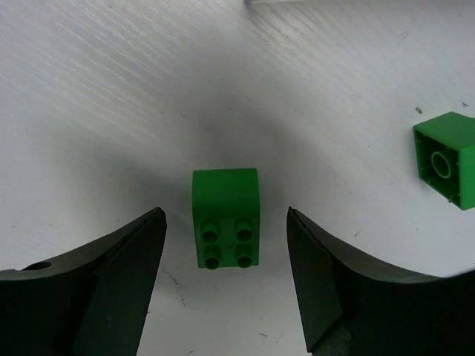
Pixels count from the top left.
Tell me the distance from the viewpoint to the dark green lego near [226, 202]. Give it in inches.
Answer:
5.2 in
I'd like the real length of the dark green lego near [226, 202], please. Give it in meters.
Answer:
0.049 m
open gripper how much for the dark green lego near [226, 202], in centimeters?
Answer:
3.0 cm
